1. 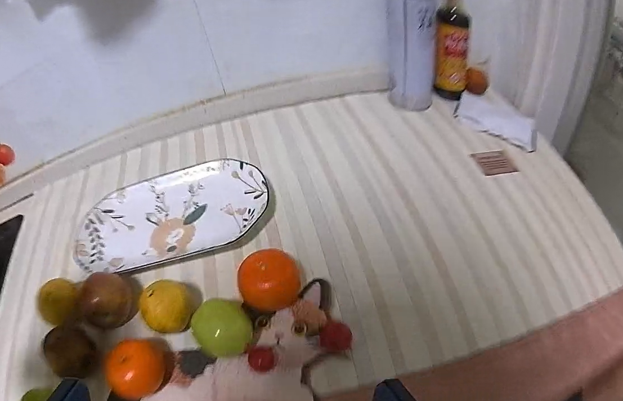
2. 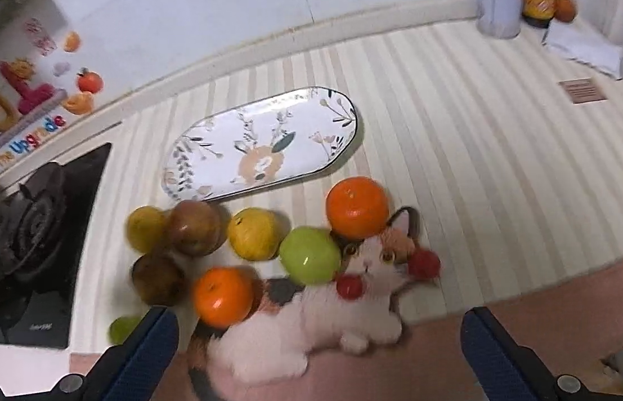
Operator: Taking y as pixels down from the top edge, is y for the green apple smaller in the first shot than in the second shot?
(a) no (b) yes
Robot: a
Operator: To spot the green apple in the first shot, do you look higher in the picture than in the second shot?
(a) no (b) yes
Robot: a
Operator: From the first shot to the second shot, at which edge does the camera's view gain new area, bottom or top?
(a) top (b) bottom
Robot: b
